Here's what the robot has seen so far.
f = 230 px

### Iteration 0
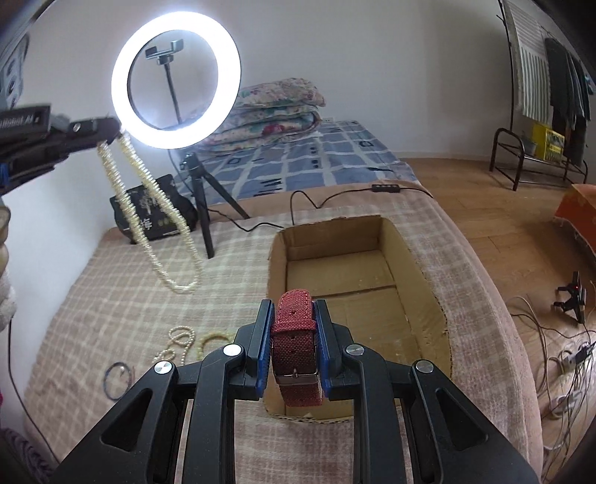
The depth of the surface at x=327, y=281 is 12.6 inches.

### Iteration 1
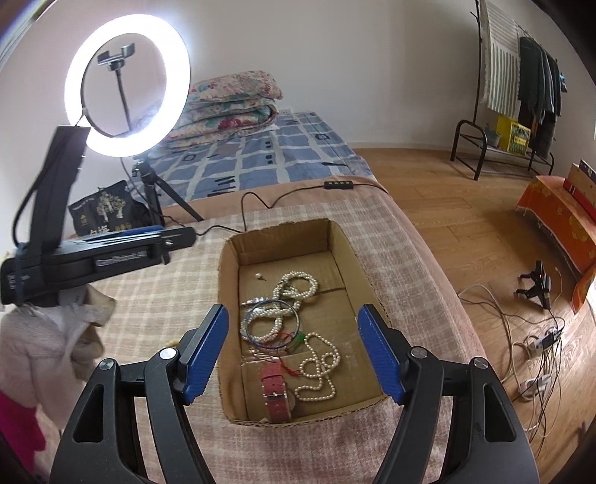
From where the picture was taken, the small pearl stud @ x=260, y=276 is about 13.6 inches away.
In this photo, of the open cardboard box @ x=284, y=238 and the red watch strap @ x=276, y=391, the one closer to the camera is the red watch strap.
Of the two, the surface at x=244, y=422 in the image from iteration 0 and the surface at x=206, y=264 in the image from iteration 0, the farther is the surface at x=206, y=264 in the image from iteration 0.
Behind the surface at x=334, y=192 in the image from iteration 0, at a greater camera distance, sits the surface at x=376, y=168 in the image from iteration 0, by 4.2 inches.
